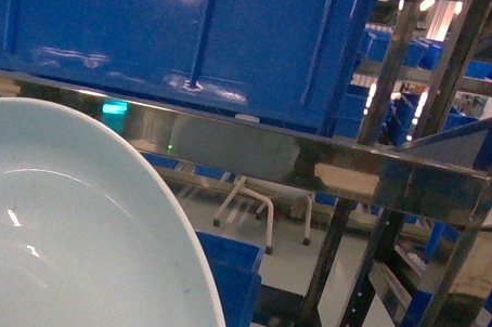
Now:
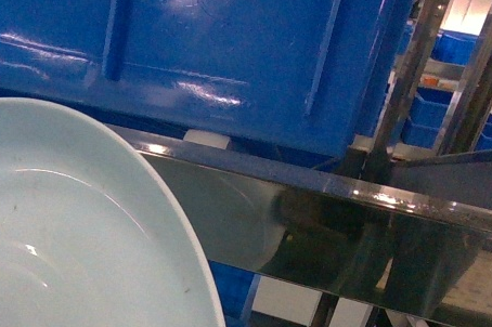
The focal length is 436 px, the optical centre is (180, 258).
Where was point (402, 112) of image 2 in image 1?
[379, 112]
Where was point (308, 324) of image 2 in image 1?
[304, 294]
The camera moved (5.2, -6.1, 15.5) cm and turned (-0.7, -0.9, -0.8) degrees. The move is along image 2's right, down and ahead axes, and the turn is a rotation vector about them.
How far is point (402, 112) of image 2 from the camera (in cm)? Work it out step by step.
Match in image 1: (379, 112)
Lens distortion: small
With the camera's turn undone = (379, 112) rotated by (0.7, 0.9, 0.8) degrees = (390, 108)
Disparity in x = 390 - 402 = -12 px
Pixels from centre = 390 - 180 = 210 px
Depth = (focal length × move right - pixels from centre × move ahead) / disparity = (436 × 5.2 - 210 × 15.5) / (-12) = (2267.2 - 3255) / (-12) = -987.8 / (-12) = 82.3 cm
